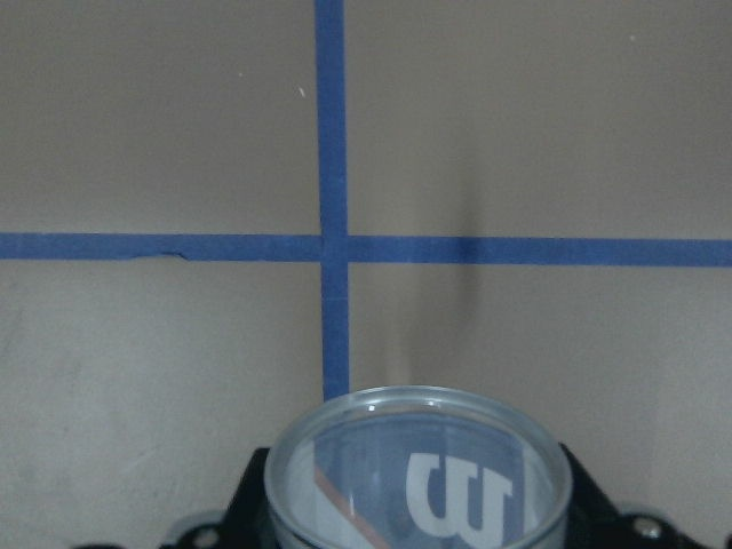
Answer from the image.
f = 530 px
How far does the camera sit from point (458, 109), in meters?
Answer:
Point (458, 109) sits about 0.187 meters away.
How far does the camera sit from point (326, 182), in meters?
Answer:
Point (326, 182) sits about 0.193 meters away.
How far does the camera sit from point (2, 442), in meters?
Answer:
Point (2, 442) sits about 0.212 meters away.
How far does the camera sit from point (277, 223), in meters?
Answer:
Point (277, 223) sits about 0.196 meters away.
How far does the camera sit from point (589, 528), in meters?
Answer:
Point (589, 528) sits about 0.115 meters away.
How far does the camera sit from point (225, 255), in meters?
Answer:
Point (225, 255) sits about 0.198 meters away.
